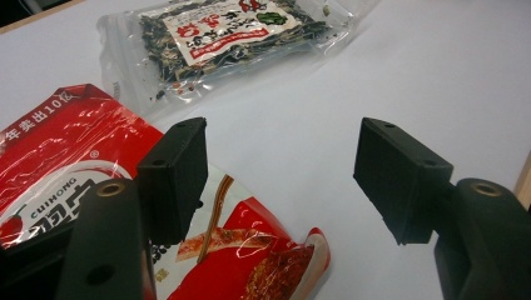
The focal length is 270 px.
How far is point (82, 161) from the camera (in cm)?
17.6
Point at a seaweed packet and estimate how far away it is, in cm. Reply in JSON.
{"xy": [179, 44], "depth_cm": 26.1}
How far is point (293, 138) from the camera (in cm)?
20.3
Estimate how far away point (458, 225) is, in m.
0.065
